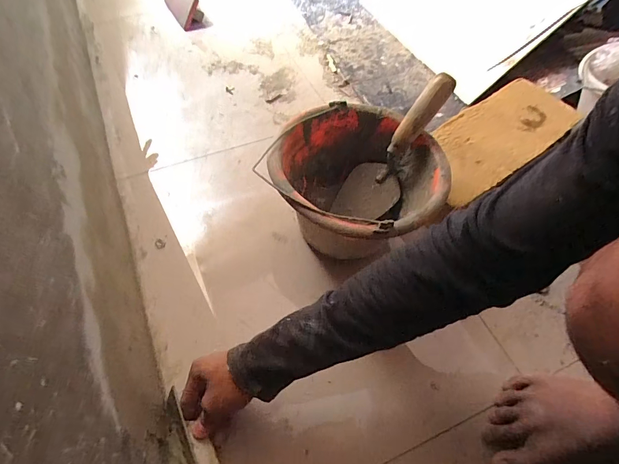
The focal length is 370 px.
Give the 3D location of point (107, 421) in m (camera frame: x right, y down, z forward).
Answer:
(-0.162, 0.152, 0.286)

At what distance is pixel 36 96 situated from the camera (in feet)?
1.259

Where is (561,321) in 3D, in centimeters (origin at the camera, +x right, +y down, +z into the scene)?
(37.2, 13.3, 56.7)

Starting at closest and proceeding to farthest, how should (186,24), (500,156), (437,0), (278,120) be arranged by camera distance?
(500,156)
(278,120)
(186,24)
(437,0)

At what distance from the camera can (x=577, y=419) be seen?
0.468 m

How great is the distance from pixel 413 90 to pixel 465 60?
2.079 feet

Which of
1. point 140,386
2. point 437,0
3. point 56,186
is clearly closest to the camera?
point 56,186

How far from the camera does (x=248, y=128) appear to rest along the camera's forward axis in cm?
75.4

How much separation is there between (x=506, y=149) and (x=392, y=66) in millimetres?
367

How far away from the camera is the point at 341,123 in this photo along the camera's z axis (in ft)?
1.864

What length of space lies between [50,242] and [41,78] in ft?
0.839

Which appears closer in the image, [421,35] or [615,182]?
[615,182]

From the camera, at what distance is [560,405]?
0.482m

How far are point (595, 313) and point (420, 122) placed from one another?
372 mm

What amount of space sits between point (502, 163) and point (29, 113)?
663 mm

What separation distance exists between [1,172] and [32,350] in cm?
13.6

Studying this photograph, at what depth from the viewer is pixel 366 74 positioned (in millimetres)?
856

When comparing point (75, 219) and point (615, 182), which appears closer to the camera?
point (615, 182)

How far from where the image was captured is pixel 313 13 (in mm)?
983

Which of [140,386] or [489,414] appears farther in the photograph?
[489,414]

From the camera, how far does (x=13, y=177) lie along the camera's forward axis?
0.272 metres

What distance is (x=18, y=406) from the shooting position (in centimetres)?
18.5

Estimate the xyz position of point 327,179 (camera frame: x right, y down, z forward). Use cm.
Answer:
(2.9, -9.0, 62.7)
